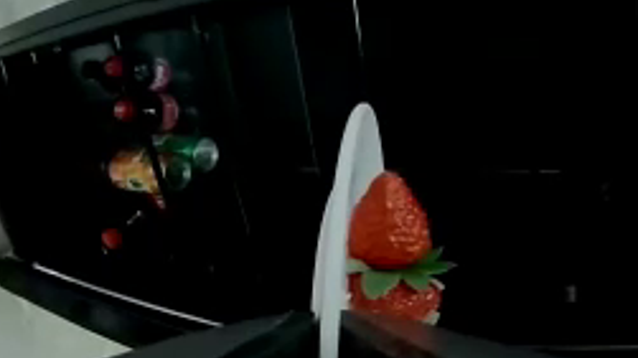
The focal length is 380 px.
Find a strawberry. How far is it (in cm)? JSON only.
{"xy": [390, 234], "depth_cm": 13.3}
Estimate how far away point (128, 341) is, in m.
0.386
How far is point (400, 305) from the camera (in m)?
0.131
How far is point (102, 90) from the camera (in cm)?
51.2
